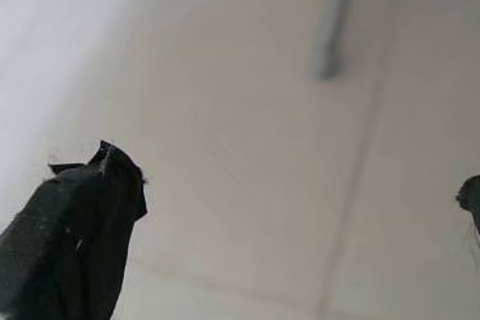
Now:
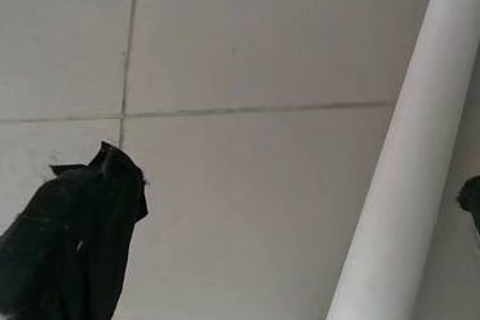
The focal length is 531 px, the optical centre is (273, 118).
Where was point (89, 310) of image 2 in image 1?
on the gripper
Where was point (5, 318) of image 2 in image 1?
on the gripper
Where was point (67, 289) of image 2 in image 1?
on the gripper
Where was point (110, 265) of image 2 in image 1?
on the gripper
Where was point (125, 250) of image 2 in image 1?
on the gripper
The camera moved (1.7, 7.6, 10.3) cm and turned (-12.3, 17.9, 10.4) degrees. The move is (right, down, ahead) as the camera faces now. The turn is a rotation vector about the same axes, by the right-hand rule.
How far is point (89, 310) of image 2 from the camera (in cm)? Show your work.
Same point in image 1: it moves with the camera, so can't triangulate
Depth by eye ≈ 7.3 cm
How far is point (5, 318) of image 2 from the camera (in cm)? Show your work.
Same point in image 1: it moves with the camera, so can't triangulate
Depth by eye ≈ 5.8 cm
